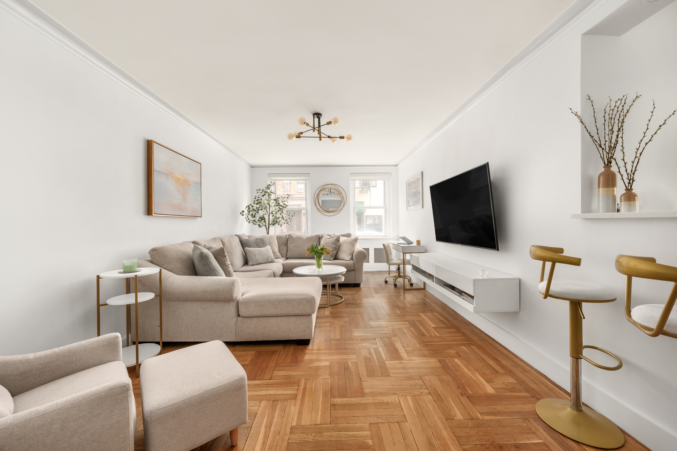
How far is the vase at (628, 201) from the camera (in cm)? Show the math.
Endpoints: (629, 188), (629, 212)
Real size ≈ 13.8 cm
Size in the image = 212 − 188 = 24 px
Focal length ≈ 260 px
Depth = focal length × real size ÷ size in the image = 260 × 13.8 ÷ 24 = 149.5 cm
